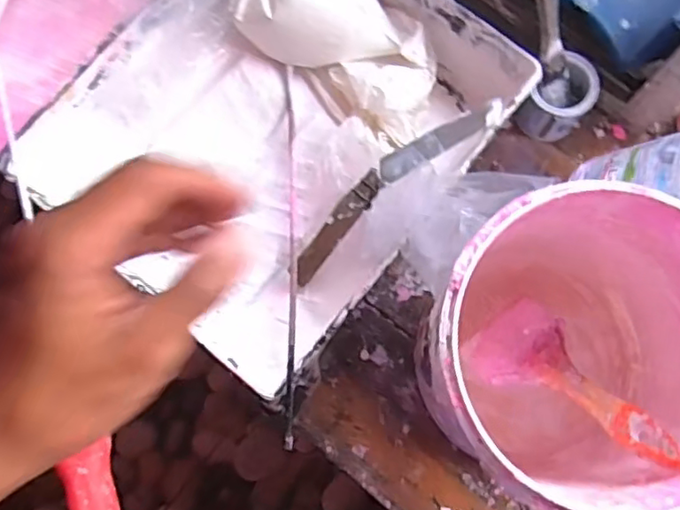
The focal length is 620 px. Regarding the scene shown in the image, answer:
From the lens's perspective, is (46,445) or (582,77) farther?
(582,77)

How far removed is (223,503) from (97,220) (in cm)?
111.4

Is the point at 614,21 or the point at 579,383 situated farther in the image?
the point at 614,21

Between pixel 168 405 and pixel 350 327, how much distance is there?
2.637 ft

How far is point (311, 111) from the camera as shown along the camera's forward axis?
537 millimetres

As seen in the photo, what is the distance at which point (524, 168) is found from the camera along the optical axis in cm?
55.1

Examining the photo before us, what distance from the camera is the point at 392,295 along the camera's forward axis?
528mm

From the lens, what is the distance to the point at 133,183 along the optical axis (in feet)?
0.73

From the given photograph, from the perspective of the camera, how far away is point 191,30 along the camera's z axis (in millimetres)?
511

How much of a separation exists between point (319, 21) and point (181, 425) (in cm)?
92.9

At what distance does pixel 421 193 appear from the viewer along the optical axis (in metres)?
0.44

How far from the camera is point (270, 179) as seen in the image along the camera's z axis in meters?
0.51

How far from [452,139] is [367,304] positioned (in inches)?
6.13

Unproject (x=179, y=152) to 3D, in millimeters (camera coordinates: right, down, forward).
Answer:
(-140, -89, 536)

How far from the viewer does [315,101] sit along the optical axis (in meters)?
0.54

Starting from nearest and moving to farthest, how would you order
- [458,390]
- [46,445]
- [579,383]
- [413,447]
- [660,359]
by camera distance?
[46,445] → [458,390] → [579,383] → [660,359] → [413,447]

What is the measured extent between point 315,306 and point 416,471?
157 millimetres

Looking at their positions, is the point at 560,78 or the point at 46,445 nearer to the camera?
the point at 46,445

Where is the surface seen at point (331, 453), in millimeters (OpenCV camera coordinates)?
(-7, 162, 508)

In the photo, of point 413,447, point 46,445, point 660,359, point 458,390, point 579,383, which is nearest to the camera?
point 46,445

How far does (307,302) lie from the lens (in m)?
0.49

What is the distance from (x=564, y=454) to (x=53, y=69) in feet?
1.80

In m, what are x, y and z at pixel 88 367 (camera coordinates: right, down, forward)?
(-0.085, 0.038, 0.211)
